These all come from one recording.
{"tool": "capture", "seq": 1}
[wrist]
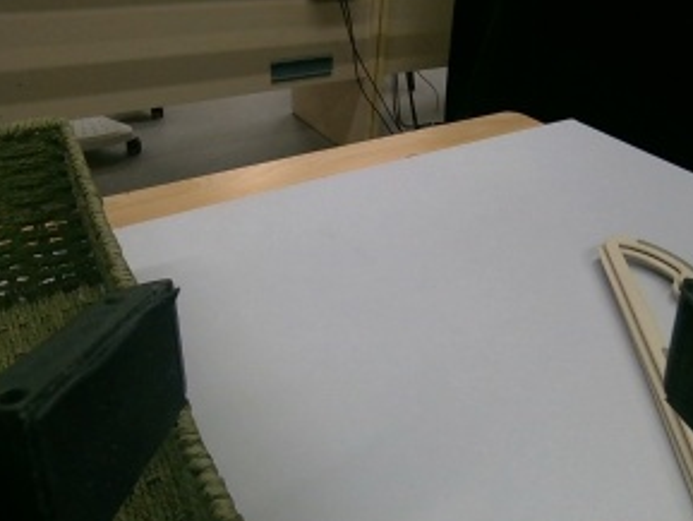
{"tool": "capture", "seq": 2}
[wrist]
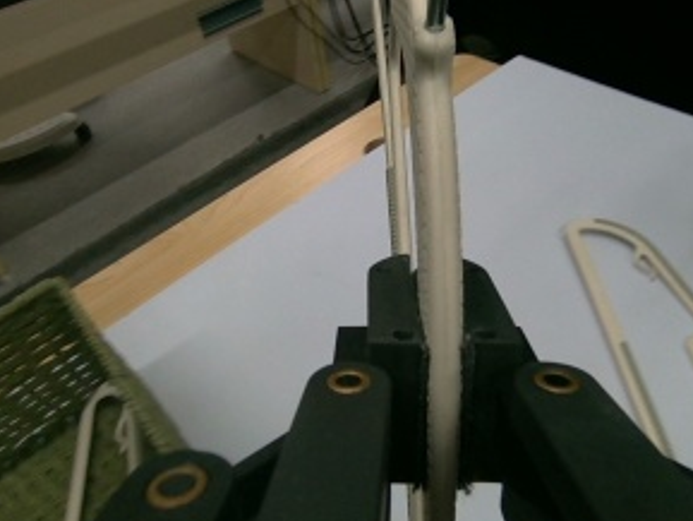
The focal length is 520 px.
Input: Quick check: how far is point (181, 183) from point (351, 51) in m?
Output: 0.822 m
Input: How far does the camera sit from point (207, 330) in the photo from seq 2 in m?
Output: 0.451 m
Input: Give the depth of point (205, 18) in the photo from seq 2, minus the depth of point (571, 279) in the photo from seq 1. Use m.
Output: 1.037 m
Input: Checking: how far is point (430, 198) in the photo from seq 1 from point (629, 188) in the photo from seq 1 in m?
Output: 0.228 m
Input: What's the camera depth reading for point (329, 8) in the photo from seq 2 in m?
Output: 1.970 m
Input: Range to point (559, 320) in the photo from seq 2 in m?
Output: 0.415 m
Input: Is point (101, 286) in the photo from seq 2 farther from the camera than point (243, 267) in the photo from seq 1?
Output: yep
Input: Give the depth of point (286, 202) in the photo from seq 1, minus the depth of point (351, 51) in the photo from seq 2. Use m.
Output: -1.432 m
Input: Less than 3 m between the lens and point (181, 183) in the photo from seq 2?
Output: yep
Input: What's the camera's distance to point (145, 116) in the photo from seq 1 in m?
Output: 2.110 m
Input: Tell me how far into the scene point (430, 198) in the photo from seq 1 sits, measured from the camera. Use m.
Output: 0.507 m
